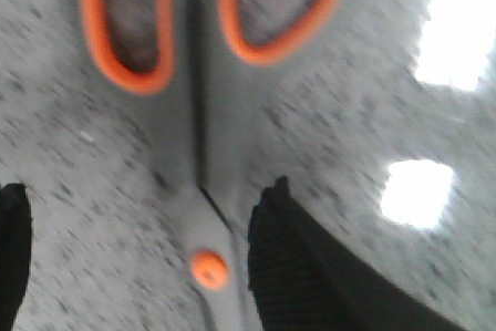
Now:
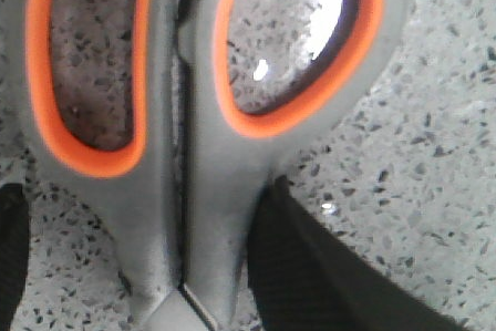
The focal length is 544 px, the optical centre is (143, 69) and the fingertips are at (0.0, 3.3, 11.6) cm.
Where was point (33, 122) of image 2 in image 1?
[89, 49]
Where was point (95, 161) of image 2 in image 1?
[135, 82]
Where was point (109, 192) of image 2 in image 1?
[145, 107]
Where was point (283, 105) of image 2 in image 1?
[280, 38]
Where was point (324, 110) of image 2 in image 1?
[312, 42]
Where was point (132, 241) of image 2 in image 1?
[163, 145]
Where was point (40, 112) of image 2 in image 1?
[93, 41]
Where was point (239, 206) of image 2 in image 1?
[245, 122]
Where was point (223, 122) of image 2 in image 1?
[232, 52]
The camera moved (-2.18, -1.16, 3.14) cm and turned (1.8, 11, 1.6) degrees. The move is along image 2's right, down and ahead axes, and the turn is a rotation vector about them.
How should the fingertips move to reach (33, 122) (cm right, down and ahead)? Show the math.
Match in image 1: (89, 49)
Lens distortion: small
Corrected for the turn = (89, 49) rotated by (-1.8, -11, -1.6) degrees = (-20, 69)
Disparity in x = -20 - 33 = -53 px
Pixels from centre = -20 - 143 = -163 px
Depth = (focal length * move right - pixels from centre * move ahead) / disparity = (544 * (-2.18) - (-163) * 3.14) / (-53) = (-1185.92 - (-511.82)) / (-53) = -674.1 / (-53) = 12.7 cm
Right of the camera = (x - centre x) * depth / focal length = (33 - 143) * 12.7 / 544 = -2.6 cm
Down from the camera = (y - centre y) * depth / focal length = (122 - 69) * 12.7 / 544 = 1.2 cm
From the fingertips = (right, down, depth) - fingertips = (-2.6, 1.2, 12.7) - (0.0, 3.3, 11.6) = (-2.6, -2.1, 1.1) cm
Would the fingertips close on that exact spot? no
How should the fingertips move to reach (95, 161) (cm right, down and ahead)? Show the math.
Match in image 1: (135, 82)
Lens distortion: small
Corrected for the turn = (135, 82) rotated by (-1.8, -11, -1.6) degrees = (29, 101)
Disparity in x = 29 - 95 = -66 px
Pixels from centre = 29 - 143 = -114 px
Depth = (focal length * move right - pixels from centre * move ahead) / disparity = (544 * (-2.18) - (-114) * 3.14) / (-66) = (-1185.92 - (-357.96)) / (-66) = -827.96 / (-66) = 12.5 cm
Right of the camera = (x - centre x) * depth / focal length = (95 - 143) * 12.5 / 544 = -1.1 cm
Down from the camera = (y - centre y) * depth / focal length = (161 - 69) * 12.5 / 544 = 2.1 cm
From the fingertips = (right, down, depth) - fingertips = (-1.1, 2.1, 12.5) - (0.0, 3.3, 11.6) = (-1.1, -1.2, 0.9) cm
Would the fingertips close on that exact spot? maybe
